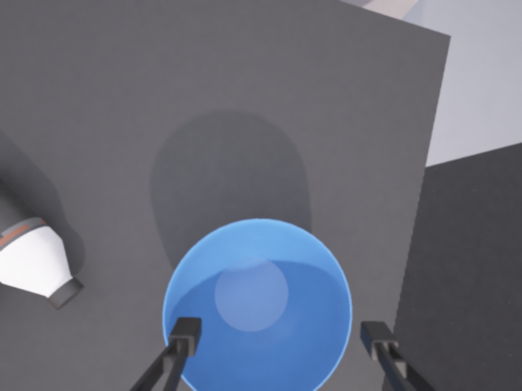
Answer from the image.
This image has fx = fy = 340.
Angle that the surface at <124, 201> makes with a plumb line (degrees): 90
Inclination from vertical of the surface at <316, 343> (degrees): 22
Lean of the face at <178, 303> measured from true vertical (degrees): 21
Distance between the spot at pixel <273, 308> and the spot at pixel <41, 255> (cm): 23.2
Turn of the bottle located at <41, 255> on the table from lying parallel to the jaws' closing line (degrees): 45
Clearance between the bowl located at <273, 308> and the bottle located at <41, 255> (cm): 8.9
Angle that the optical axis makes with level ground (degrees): 82
